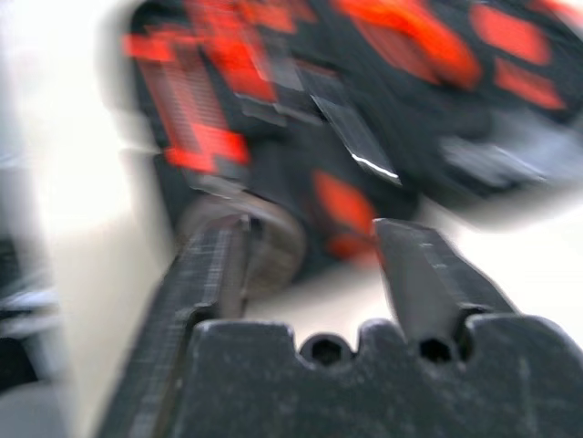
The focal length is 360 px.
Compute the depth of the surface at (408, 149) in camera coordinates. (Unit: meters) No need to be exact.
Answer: 0.20 meters from the camera.
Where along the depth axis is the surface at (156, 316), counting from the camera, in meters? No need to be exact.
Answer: The depth is 0.06 meters.
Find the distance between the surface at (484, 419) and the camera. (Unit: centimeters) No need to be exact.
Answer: Maybe 5 centimeters.
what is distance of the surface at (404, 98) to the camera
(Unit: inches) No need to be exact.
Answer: Estimated at 8 inches.
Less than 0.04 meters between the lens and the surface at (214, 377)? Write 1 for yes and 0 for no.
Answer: 0
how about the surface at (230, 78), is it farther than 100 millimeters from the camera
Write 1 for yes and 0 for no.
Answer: 1
